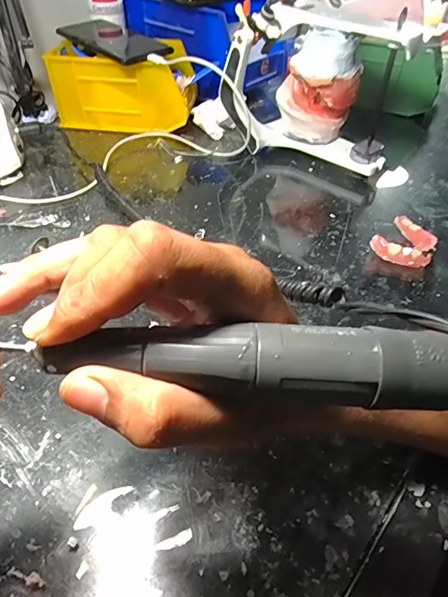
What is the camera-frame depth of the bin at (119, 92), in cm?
56.7
